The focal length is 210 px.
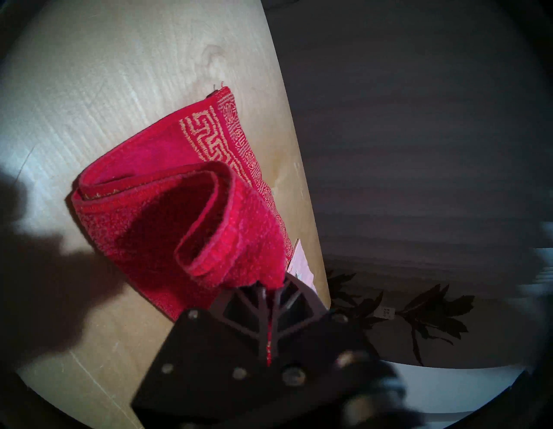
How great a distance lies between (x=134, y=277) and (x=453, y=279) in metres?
1.71

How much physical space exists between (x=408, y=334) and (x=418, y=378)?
1.655 ft

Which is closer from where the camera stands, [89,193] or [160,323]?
[89,193]

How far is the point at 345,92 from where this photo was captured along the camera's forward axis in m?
0.82

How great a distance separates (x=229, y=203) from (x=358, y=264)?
1516 mm

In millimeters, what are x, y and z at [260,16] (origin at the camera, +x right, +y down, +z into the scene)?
(-21, -320, 294)

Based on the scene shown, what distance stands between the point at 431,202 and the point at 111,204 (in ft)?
3.99

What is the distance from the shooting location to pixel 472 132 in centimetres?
69.3

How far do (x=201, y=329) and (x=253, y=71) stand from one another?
1.087 ft

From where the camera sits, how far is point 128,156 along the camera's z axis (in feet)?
0.47

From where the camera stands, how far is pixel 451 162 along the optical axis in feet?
2.64

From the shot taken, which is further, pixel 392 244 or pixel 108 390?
pixel 392 244

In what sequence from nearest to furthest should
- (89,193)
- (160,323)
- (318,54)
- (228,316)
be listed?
(228,316)
(89,193)
(160,323)
(318,54)

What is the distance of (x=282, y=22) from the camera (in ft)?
2.33

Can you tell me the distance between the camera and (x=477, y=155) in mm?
736

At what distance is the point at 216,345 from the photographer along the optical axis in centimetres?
6.3

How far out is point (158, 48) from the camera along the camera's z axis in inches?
6.20

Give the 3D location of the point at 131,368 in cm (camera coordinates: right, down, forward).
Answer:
(-12.1, 13.3, 14.9)

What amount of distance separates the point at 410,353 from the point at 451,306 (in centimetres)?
38.4

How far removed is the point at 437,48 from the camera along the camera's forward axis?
0.57 meters

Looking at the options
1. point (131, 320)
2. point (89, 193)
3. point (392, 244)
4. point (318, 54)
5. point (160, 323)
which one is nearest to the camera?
point (89, 193)

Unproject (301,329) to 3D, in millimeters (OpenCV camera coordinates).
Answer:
(10, 41, 72)

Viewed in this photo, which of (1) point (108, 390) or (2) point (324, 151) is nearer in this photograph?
(1) point (108, 390)
